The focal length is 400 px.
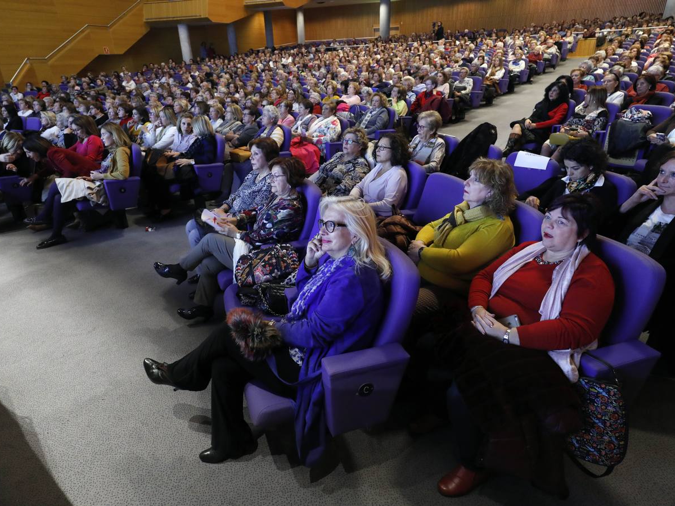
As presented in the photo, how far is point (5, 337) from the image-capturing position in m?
2.32

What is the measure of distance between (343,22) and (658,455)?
25.7 metres

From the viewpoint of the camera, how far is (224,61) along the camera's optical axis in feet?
51.1

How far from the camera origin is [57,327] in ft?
7.89

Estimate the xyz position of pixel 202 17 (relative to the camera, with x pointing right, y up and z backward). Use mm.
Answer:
(-5198, 9099, -15421)

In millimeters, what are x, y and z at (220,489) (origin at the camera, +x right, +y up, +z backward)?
(-424, -856, -1447)

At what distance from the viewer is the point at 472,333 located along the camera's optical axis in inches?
57.8

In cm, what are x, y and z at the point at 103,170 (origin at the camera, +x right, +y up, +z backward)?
(-211, 75, -360)

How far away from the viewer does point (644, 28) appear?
12.8 metres

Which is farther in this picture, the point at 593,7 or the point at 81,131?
the point at 593,7

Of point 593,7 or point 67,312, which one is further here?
point 593,7

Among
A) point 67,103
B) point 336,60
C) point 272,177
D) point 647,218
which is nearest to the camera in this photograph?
point 647,218

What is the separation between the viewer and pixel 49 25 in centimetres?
1393

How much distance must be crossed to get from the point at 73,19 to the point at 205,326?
17725 millimetres

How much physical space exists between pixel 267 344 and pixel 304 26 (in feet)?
87.0

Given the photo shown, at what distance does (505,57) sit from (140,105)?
9.17 meters

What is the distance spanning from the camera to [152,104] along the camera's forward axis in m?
6.24

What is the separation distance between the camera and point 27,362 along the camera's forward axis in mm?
2121

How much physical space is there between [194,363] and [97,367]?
820 millimetres

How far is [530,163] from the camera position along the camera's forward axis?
2530 millimetres

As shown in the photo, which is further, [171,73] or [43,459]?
[171,73]

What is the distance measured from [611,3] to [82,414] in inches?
944

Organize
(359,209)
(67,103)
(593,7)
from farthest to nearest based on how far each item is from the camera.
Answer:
(593,7) → (67,103) → (359,209)
